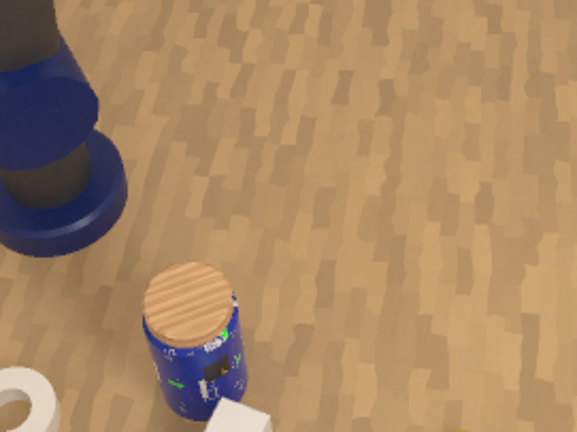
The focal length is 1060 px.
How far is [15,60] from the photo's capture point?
0.712 metres

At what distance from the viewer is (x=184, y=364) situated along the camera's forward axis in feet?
2.305

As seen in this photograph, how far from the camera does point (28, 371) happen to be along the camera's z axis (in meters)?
0.786

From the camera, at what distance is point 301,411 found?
780 millimetres

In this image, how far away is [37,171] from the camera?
2.647 ft
